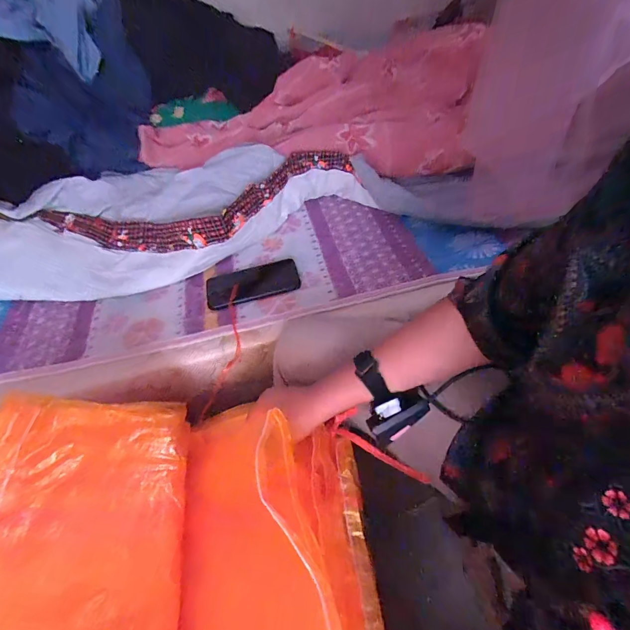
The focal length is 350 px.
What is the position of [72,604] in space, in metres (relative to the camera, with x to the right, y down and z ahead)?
(-0.206, 0.246, 0.295)

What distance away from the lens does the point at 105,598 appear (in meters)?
0.306

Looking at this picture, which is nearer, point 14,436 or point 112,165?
point 14,436

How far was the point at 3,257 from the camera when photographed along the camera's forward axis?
1.992 feet

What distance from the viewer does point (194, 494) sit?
391 mm

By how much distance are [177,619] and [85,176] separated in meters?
0.777

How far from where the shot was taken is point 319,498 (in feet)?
1.145

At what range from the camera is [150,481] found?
0.382 meters

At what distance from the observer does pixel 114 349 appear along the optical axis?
0.560 metres

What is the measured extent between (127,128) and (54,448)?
0.736m

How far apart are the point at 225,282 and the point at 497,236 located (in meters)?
0.469

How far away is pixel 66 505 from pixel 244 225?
452 millimetres

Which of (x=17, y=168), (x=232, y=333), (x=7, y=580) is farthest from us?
(x=17, y=168)

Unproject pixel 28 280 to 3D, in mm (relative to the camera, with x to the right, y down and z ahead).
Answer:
(-508, -60, 616)

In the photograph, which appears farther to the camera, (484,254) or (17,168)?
(17,168)

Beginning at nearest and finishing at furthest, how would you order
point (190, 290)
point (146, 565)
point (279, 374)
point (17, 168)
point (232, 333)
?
point (146, 565) < point (279, 374) < point (232, 333) < point (190, 290) < point (17, 168)

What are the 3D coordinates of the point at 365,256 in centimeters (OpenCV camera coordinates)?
(8.8, -10.3, 60.7)

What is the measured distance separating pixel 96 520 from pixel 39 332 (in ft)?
1.313

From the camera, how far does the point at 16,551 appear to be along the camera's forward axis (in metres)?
0.296

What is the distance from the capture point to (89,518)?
33.6cm

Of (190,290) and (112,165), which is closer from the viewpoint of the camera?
(190,290)

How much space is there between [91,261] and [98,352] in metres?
0.184

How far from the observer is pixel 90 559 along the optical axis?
318 millimetres
